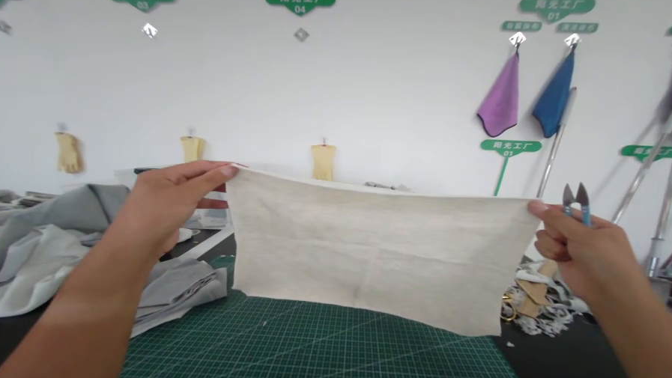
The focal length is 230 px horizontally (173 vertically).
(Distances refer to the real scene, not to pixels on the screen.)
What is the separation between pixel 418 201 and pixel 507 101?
1.28 meters

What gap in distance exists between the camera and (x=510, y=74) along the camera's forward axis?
1102 millimetres

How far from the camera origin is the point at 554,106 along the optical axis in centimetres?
113.7

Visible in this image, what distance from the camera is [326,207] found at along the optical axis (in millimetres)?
294

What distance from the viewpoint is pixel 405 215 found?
29.9 cm

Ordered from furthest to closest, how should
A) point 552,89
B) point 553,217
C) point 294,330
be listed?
1. point 552,89
2. point 294,330
3. point 553,217

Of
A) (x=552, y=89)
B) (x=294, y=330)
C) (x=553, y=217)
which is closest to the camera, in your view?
(x=553, y=217)

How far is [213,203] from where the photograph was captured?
0.972 feet

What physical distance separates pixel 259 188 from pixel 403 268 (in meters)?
0.25

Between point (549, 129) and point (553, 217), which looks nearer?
point (553, 217)

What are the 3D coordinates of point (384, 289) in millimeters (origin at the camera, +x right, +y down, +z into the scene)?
(75, 207, 343)

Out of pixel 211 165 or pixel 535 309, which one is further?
pixel 535 309

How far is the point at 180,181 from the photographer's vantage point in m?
0.26

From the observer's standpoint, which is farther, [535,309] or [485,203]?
[535,309]

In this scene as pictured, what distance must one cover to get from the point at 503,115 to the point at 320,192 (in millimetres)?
1337

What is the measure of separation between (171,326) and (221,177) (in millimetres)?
390

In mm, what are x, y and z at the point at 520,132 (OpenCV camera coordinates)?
(993, -404, 1205)

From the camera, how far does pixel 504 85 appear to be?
1.12 meters

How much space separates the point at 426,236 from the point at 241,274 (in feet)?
0.91

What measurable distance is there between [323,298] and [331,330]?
0.09 meters

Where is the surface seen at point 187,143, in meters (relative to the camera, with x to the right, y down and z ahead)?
(-0.866, -0.353, 1.410)

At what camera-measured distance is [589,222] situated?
24.8cm

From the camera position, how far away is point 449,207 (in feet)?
0.96
